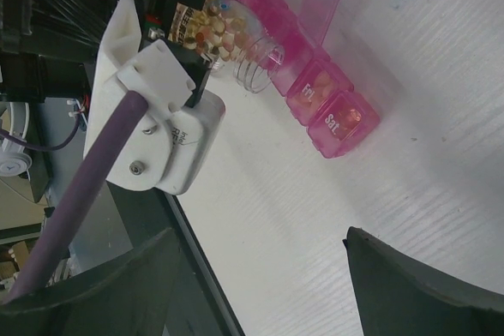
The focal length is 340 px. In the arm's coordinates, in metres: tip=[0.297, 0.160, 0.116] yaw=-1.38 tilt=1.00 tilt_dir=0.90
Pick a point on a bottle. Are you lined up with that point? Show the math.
Bottle: pixel (225, 32)
Spot straight below the gripper: (375, 202)
Error right in the image: about -0.088 m
Error up in the image: about 0.113 m
Image right, in the arm's axes = (cos(yaw), sin(yaw)) = (cos(-1.38), sin(-1.38)) = (0.190, -0.982)
Image up, in the arm's axes = (-sin(yaw), cos(yaw)) = (0.982, 0.190)
Move = error right * image right + error up * image up = -0.088 * (0.190, -0.982) + 0.113 * (0.982, 0.190) = (0.094, 0.108) m
Target = tip + move = (0.297, 0.160) + (0.094, 0.108) = (0.391, 0.268) m
Distance to move = sqrt(0.094^2 + 0.108^2) = 0.143 m
Lined up (within 0.02 m)? 0.143 >= 0.02, so no
